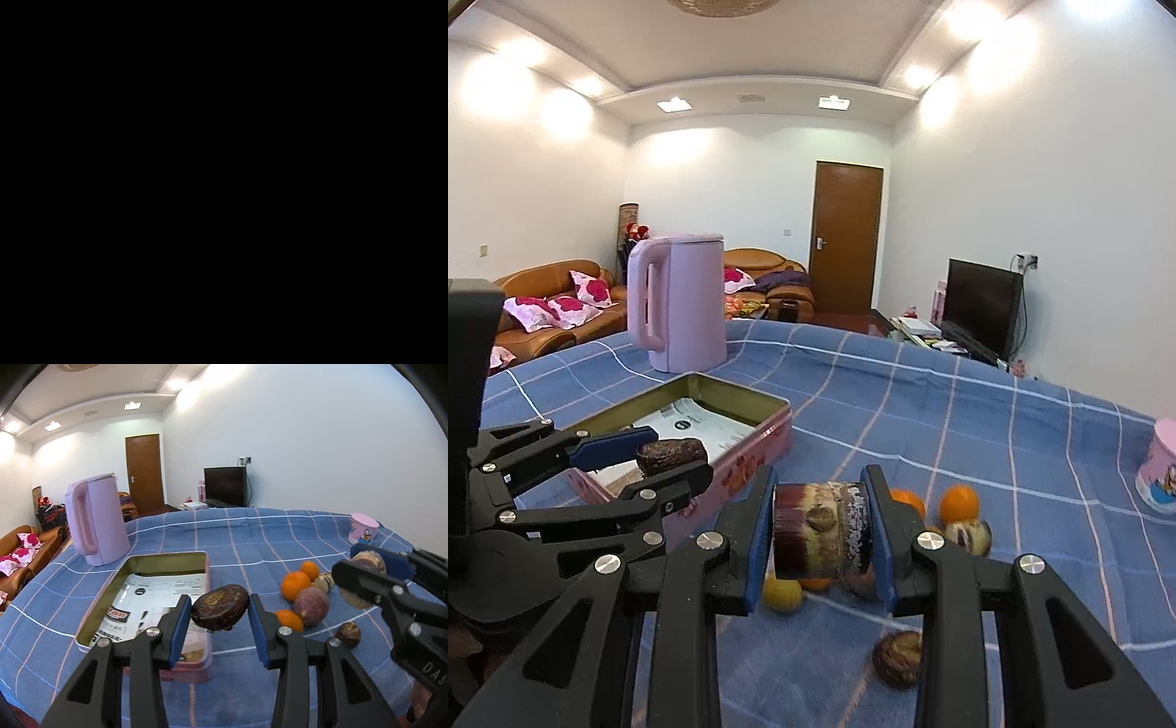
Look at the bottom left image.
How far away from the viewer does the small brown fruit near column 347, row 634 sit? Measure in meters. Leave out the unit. 0.146
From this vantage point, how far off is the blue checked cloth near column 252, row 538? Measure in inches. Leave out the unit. 17.2
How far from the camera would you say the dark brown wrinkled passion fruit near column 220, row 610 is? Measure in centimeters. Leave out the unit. 10.3
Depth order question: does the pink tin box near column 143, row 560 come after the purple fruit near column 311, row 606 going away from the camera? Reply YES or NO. YES
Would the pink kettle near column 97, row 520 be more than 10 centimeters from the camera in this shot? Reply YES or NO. YES
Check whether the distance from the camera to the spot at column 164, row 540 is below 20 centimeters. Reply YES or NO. NO
